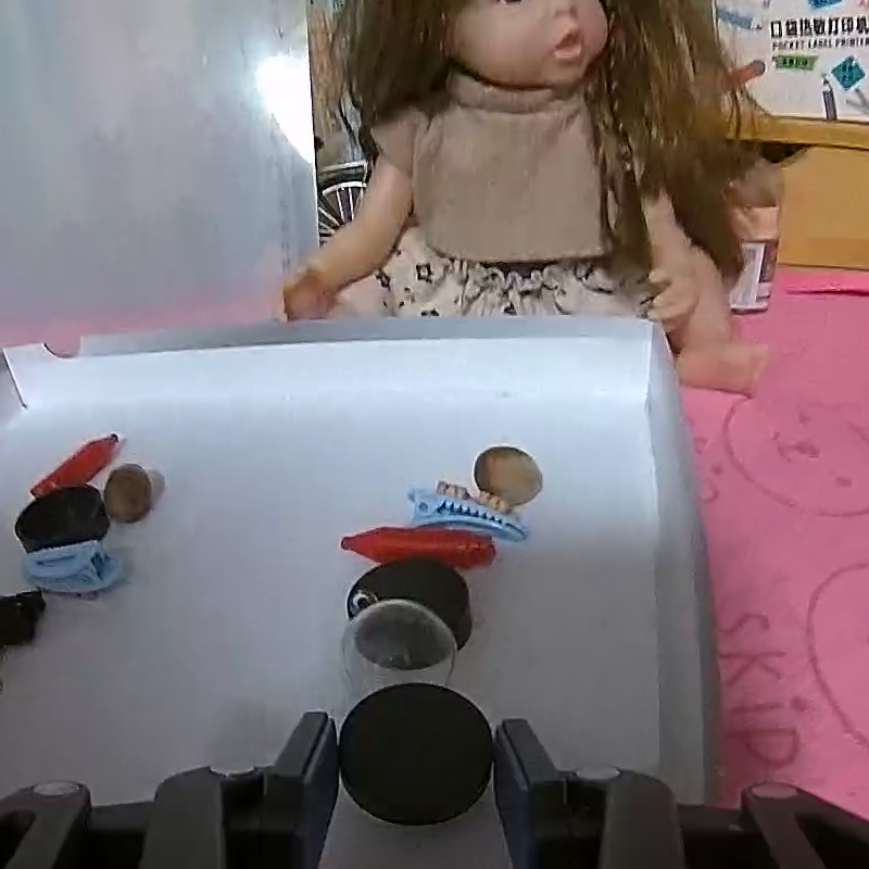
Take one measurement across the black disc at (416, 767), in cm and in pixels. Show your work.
Actual size ≈ 2.4 cm
Edge pixels: (416, 683), (416, 825)
Size in the image = 825 - 683 = 142 px
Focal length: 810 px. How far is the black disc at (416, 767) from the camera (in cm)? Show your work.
Depth = focal length * actual size / size in the image = 810 * 2.4 / 142 = 13.7 cm
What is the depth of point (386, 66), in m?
0.301
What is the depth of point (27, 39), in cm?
33.5
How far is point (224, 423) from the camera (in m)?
0.315
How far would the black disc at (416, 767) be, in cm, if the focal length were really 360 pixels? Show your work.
Depth = focal length * actual size / size in the image = 360 * 2.4 / 142 = 6.1 cm
